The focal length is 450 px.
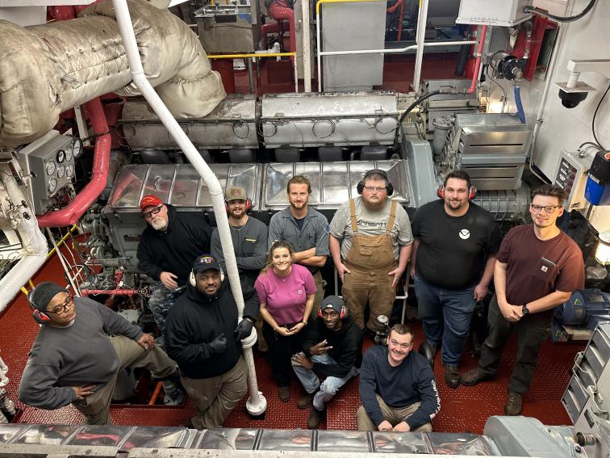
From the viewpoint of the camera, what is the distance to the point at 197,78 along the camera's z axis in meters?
4.56

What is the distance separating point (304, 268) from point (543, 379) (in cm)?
241

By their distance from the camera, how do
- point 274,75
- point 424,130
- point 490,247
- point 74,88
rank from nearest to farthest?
point 74,88, point 490,247, point 424,130, point 274,75

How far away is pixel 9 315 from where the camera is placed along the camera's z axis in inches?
198

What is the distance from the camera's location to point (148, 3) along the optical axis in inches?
150

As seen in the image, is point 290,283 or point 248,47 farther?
point 248,47

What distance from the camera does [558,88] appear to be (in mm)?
3822

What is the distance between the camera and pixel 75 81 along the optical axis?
2771 mm

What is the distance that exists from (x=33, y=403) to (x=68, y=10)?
298 cm

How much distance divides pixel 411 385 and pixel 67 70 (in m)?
3.04

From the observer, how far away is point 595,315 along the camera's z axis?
3.90 meters

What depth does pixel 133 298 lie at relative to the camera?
4754 millimetres

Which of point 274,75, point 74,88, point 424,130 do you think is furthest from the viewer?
point 274,75

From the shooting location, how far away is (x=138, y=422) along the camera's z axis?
12.2 ft

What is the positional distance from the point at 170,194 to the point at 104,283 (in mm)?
1153

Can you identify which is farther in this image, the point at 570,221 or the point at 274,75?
the point at 274,75

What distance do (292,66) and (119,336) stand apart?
617cm

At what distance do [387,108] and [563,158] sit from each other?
71.1 inches

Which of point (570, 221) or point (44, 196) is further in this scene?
point (570, 221)

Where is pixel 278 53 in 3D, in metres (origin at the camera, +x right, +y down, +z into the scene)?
(-0.34, -2.24, 5.70)

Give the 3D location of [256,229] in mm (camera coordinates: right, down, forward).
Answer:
(-414, 7, 3775)

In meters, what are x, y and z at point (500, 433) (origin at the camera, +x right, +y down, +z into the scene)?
(0.85, 0.89, 1.94)

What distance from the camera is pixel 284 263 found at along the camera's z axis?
3342 mm
